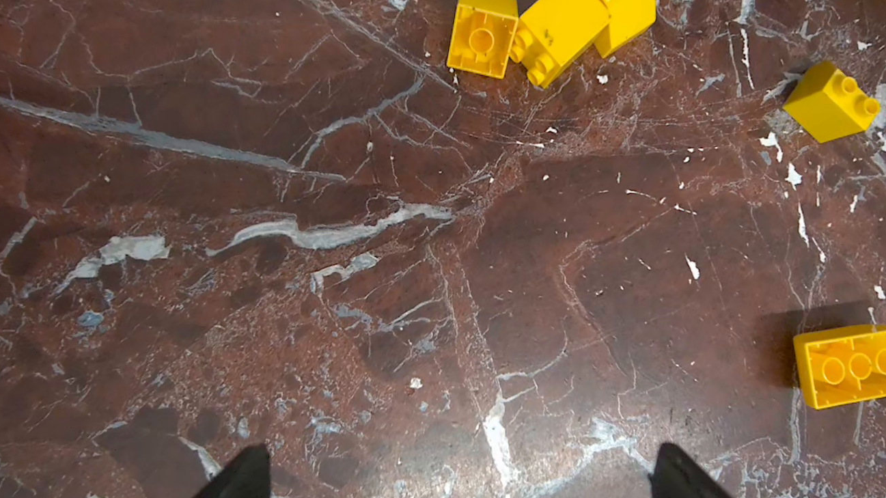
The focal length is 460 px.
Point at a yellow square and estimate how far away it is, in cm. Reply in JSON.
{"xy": [856, 365], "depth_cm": 24.7}
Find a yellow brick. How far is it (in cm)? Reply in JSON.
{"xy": [829, 106], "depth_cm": 25.1}
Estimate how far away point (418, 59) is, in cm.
25.4
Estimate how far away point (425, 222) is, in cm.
24.7
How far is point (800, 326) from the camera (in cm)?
26.4
